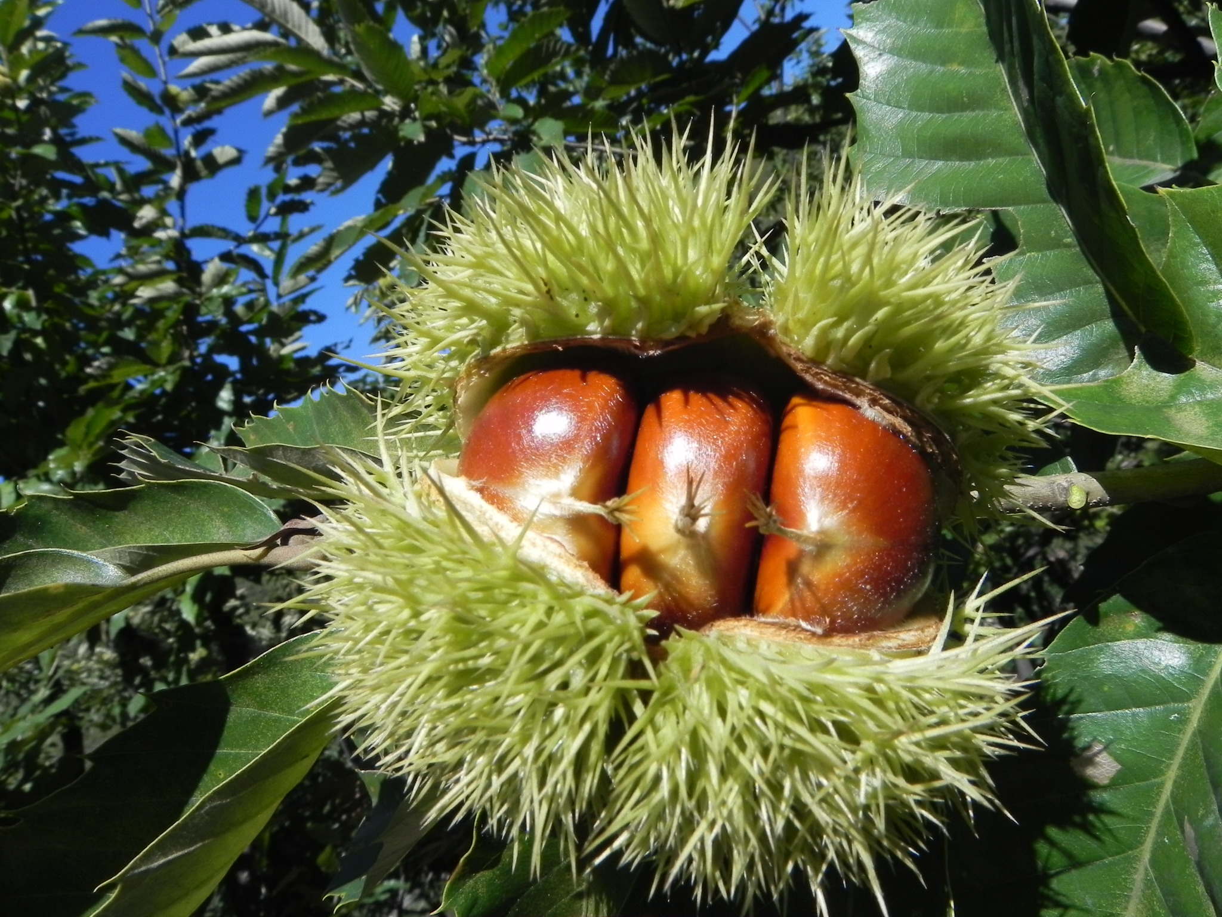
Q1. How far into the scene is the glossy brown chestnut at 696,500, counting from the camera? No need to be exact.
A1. Roughly 5 inches from the viewpoint.

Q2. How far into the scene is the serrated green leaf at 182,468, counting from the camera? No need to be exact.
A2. Roughly 7 inches from the viewpoint.

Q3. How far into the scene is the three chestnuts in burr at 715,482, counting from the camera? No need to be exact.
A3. Roughly 5 inches from the viewpoint.

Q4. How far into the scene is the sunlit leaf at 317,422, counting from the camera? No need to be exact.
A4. Roughly 8 inches from the viewpoint.

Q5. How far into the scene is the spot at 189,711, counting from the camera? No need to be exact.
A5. Roughly 6 inches from the viewpoint.

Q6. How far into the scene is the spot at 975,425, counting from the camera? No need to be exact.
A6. Roughly 5 inches from the viewpoint.

